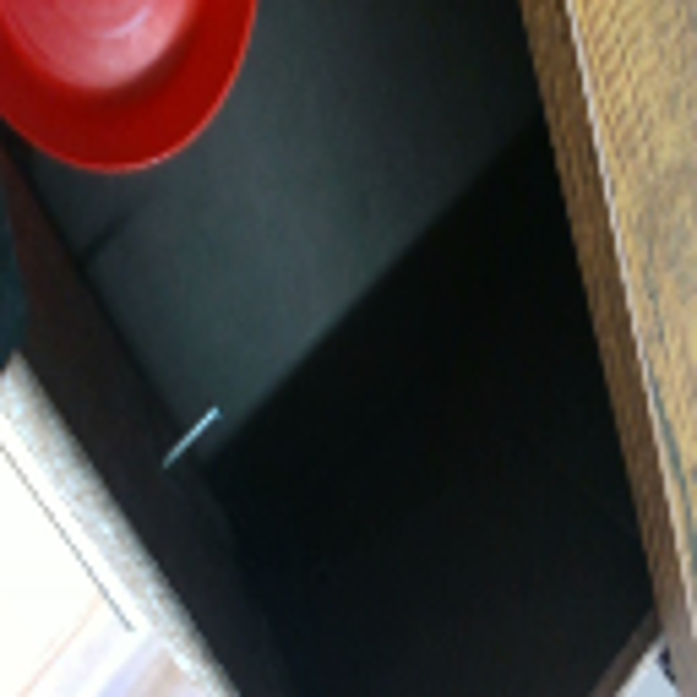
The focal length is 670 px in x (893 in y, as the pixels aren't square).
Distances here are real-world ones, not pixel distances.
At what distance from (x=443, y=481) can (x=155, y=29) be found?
0.685 feet

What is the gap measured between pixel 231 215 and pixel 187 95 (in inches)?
2.26

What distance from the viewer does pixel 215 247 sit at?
0.342 meters

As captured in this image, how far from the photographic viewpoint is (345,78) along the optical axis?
359 millimetres

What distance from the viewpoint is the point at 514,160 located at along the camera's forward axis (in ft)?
1.373

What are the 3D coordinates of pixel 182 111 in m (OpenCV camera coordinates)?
(-0.073, -0.077, 0.294)

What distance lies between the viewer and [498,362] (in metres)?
0.373

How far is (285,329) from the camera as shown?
0.369 meters

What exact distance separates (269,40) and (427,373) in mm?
165

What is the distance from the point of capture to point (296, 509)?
0.372 metres

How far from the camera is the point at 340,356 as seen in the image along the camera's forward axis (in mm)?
387

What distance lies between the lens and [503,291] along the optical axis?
41.3cm

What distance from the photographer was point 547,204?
42.9 cm

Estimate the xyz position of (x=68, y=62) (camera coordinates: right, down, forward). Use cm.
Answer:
(-12.3, -9.3, 29.6)

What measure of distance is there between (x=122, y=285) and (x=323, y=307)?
109 mm

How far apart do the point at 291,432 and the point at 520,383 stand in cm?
12.7

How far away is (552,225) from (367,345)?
13.4 centimetres

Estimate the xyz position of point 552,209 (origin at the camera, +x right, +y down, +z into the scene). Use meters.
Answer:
(0.129, -0.065, 0.428)
